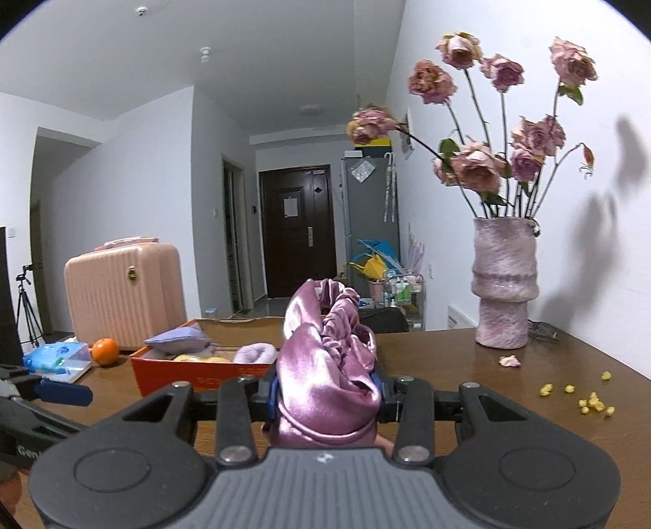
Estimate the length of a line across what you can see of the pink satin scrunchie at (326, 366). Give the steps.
Real span ≈ 3.9 cm
Opposite edges: (276, 360), (375, 369)
Apparent span = √((375 - 276)² + (369 - 360)²) = 99 px
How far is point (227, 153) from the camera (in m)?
3.520
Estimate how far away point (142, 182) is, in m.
2.613
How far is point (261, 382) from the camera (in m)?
0.106
